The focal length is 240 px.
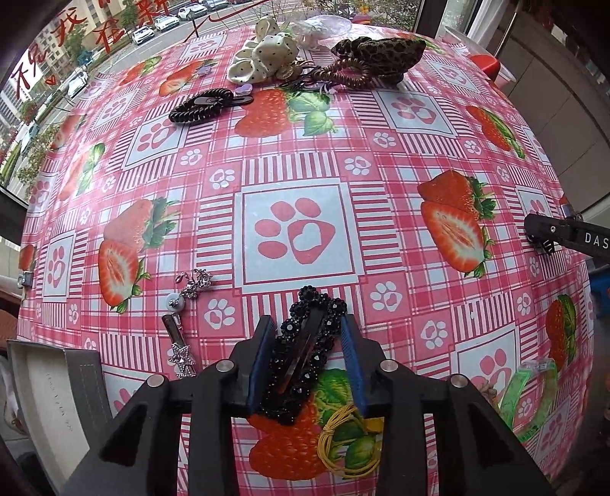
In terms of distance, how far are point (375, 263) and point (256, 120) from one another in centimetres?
15.4

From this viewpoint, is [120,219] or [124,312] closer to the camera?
[124,312]

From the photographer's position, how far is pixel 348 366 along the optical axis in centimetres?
9.5

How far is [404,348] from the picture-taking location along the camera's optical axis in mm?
126

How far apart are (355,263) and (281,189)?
7.0 cm

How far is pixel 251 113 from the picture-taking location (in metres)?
0.178

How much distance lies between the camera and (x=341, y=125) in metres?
0.173

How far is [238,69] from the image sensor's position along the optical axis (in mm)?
184

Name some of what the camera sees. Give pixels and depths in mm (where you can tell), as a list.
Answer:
- black beaded hair clip [305, 353]: 122 mm
- grey box [50, 397]

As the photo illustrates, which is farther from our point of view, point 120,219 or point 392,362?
point 120,219

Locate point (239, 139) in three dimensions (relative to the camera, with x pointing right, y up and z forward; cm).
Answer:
(-5.6, 9.9, 16.8)

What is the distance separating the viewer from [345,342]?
0.356ft

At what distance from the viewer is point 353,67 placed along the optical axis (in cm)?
19.3

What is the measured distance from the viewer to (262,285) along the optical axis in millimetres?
136

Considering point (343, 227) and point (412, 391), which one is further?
point (343, 227)

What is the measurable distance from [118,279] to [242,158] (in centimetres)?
13.3

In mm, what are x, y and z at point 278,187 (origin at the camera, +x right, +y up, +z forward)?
(-20, 50, 154)

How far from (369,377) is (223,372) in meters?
0.052
